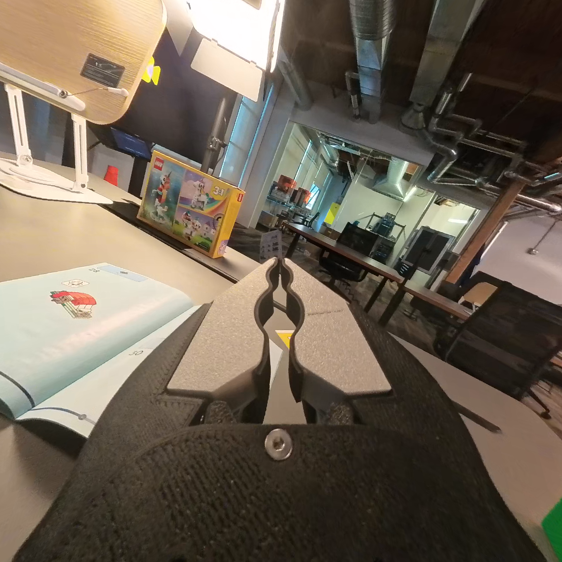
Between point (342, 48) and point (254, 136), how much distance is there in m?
2.120

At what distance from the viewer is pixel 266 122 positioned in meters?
4.927

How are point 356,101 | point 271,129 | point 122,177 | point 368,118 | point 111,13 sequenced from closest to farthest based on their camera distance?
point 111,13 < point 122,177 < point 356,101 < point 368,118 < point 271,129

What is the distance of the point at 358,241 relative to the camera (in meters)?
3.086

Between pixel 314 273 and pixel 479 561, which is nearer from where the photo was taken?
pixel 479 561

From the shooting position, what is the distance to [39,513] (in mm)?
100

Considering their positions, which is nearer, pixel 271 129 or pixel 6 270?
pixel 6 270

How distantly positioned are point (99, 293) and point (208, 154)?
59.8 centimetres

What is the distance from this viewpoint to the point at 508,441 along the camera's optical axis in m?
0.301

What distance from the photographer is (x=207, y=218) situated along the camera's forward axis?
451 mm

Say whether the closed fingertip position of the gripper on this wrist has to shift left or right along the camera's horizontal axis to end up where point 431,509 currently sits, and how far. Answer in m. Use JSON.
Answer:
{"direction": "right", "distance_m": 0.027}

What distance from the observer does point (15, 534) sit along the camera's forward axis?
0.093 meters

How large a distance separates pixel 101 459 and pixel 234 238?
4123 millimetres

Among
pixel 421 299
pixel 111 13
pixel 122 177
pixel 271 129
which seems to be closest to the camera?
pixel 111 13

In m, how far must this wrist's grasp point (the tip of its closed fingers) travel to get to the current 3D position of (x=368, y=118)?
5.375

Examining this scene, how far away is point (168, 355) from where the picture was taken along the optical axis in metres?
0.075

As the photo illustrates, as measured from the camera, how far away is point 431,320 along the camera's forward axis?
4442 mm

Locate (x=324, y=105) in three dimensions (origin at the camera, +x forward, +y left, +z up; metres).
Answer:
(4.603, -0.849, 3.426)

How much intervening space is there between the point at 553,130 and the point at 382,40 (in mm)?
2854

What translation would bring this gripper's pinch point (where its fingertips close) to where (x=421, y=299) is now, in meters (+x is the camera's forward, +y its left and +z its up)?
(1.910, -1.228, -0.179)

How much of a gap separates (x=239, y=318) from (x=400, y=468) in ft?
0.205

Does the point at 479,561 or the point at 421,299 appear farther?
the point at 421,299

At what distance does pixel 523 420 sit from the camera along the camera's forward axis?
370 millimetres

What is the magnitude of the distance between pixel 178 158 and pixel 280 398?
3.772 meters

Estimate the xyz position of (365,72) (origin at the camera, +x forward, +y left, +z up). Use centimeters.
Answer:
(302.1, -108.6, 267.5)

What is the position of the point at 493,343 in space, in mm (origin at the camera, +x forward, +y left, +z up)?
(1540, -1391, -406)

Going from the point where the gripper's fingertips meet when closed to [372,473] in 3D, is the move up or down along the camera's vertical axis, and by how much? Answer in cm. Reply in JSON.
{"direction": "down", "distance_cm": 5.1}
